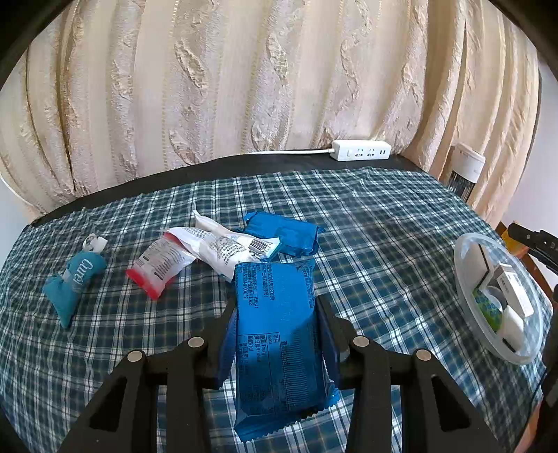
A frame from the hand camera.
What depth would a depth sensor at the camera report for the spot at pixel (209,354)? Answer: The camera is separated from the spot at pixel (209,354) by 2.7 in.
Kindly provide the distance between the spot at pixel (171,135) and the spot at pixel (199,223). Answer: The spot at pixel (171,135) and the spot at pixel (199,223) sit about 10.6 in from each other.
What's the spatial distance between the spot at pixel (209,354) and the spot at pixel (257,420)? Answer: The spot at pixel (257,420) lies at a distance from the spot at pixel (209,354) of about 1.6 in.
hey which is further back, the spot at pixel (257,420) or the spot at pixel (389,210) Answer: Of the spot at pixel (257,420) and the spot at pixel (389,210), the one farther from the camera is the spot at pixel (389,210).
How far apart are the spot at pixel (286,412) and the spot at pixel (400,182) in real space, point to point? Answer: The direct distance between the spot at pixel (286,412) and the spot at pixel (400,182) works out to 18.5 in.
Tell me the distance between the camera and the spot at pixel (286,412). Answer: The camera sees the spot at pixel (286,412) at a depth of 2.9 in.
